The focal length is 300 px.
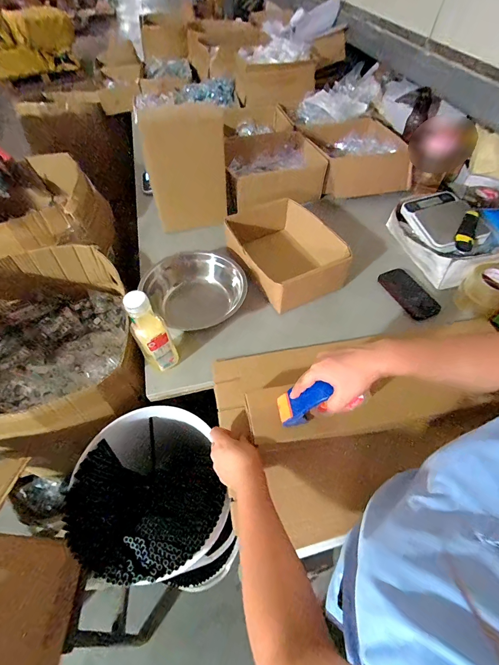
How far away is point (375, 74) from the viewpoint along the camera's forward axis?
1361 millimetres

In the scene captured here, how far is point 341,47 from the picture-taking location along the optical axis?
1.41m

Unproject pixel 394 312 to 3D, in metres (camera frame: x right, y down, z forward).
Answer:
(0.370, -0.051, 0.757)

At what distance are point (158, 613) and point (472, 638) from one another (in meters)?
1.15

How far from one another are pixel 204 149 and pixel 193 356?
0.60 m

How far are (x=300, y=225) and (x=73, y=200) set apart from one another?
661 millimetres

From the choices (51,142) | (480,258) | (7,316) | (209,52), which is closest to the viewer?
(480,258)

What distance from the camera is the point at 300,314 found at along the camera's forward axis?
761 mm

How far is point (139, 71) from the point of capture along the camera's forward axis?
1.70 meters

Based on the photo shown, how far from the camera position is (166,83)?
1.47 metres

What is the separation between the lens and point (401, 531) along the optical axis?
10.04 inches

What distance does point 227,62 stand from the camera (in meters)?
1.35

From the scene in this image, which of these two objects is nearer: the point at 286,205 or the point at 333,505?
the point at 333,505

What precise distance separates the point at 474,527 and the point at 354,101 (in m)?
1.47

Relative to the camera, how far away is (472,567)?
7.72 inches

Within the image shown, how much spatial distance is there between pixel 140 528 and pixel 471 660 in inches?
19.57

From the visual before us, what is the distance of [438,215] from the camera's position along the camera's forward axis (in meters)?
0.78

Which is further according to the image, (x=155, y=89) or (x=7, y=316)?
(x=155, y=89)

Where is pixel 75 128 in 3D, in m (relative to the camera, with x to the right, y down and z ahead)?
(-0.971, -1.137, 1.658)

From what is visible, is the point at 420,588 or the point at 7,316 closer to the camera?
the point at 420,588

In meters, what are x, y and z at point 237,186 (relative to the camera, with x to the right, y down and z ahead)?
(-0.039, -0.473, 0.966)

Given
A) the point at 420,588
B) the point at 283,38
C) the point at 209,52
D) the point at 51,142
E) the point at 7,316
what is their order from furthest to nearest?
the point at 51,142
the point at 209,52
the point at 283,38
the point at 7,316
the point at 420,588

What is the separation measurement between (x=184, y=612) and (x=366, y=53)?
2342 mm
